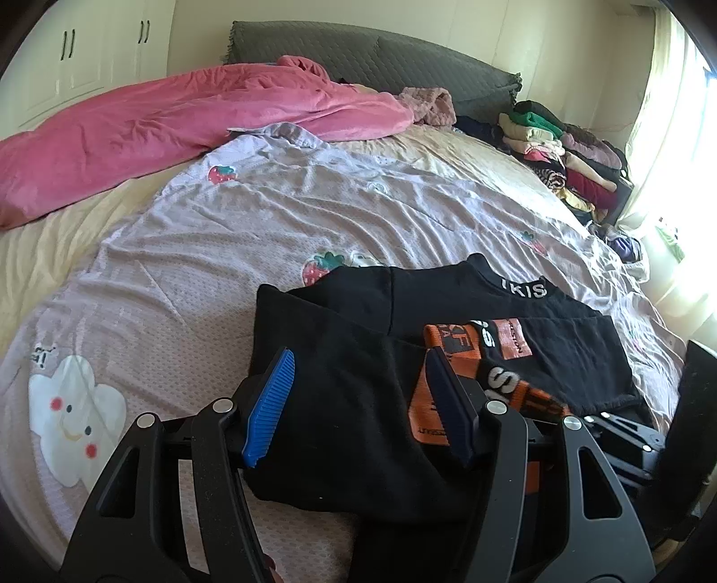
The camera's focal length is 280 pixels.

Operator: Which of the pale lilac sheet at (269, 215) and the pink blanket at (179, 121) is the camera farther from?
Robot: The pink blanket
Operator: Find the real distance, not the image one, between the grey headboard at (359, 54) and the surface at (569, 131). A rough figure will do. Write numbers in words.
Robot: One hundred fifty-two centimetres
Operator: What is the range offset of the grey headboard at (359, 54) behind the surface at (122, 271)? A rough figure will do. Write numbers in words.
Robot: One hundred seventeen centimetres
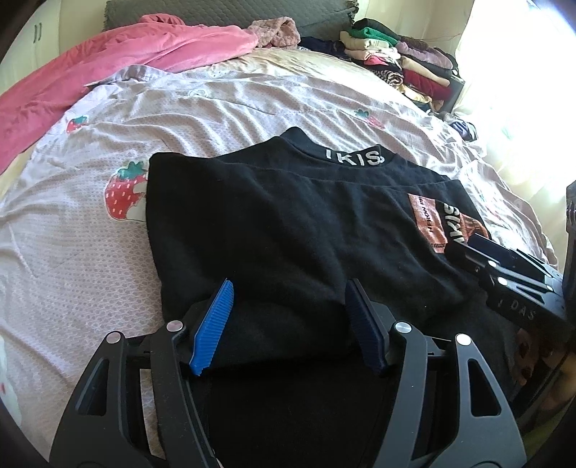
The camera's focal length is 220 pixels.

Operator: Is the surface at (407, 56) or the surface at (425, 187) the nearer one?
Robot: The surface at (425, 187)
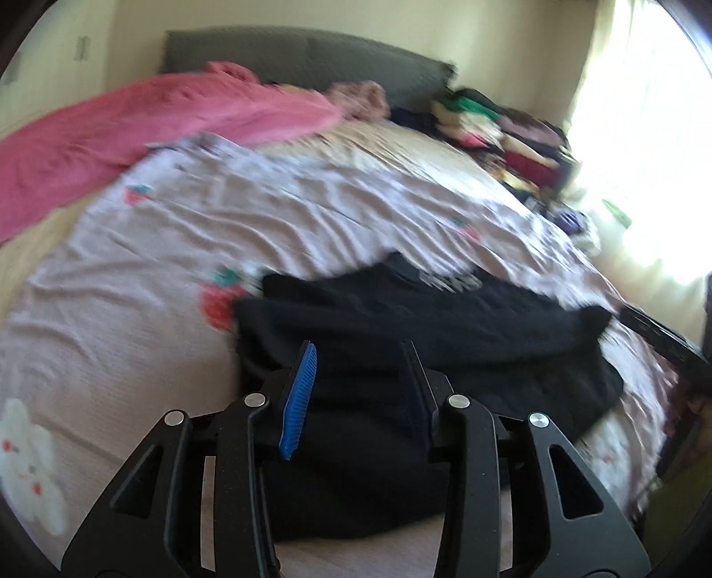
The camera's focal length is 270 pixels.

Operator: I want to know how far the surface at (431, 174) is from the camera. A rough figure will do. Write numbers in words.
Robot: Seventy-six centimetres
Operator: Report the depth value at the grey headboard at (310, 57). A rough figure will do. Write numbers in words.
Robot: One hundred thirty-six centimetres
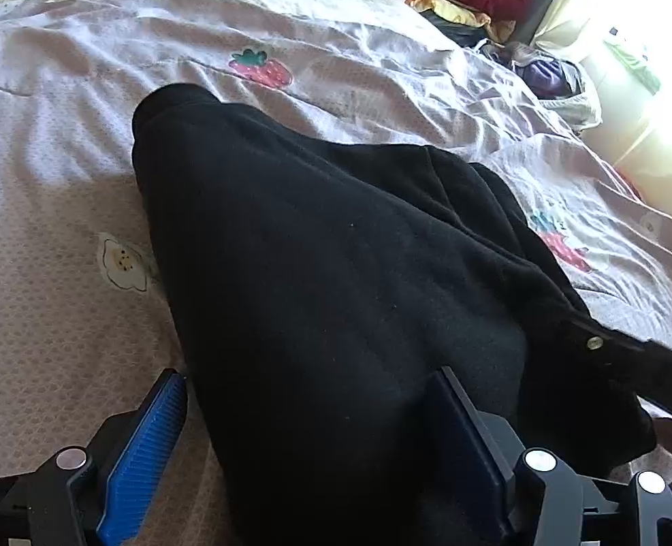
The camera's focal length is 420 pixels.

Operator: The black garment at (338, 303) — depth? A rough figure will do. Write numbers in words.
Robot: Thirteen centimetres
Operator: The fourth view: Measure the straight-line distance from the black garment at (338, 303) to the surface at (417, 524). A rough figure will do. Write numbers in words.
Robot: Seven centimetres
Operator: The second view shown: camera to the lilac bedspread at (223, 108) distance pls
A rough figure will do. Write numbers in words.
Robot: Twenty-seven centimetres
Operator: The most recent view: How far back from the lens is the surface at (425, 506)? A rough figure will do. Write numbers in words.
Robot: Ten centimetres
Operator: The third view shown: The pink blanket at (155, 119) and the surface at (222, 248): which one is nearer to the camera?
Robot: The surface at (222, 248)
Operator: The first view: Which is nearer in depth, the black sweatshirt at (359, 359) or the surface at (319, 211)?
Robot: The black sweatshirt at (359, 359)
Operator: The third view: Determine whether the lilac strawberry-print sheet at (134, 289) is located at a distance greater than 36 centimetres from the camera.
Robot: No
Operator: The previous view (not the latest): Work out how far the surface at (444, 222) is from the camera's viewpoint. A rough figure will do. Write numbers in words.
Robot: Forty-six centimetres
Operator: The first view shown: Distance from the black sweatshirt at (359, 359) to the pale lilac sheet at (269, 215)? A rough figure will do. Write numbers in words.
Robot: Twenty-three centimetres
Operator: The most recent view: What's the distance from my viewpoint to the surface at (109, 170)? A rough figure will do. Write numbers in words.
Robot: Twenty-one centimetres
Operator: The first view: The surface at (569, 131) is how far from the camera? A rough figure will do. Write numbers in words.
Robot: One hundred twenty-three centimetres
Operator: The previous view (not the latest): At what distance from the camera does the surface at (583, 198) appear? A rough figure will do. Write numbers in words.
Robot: One hundred twenty-nine centimetres
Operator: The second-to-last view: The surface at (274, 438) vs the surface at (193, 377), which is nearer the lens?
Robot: The surface at (274, 438)
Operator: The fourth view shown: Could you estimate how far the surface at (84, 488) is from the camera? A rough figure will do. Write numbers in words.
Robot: Six centimetres
